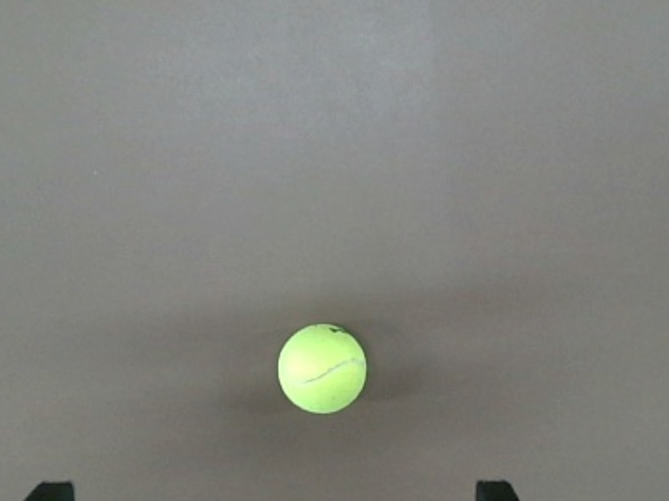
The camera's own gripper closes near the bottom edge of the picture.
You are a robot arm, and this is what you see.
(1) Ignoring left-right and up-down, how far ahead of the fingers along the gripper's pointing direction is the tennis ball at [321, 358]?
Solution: 14.1 in
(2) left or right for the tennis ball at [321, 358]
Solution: right
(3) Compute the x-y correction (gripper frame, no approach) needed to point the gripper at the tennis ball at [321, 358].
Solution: right by 0.4 in, down by 2.4 in
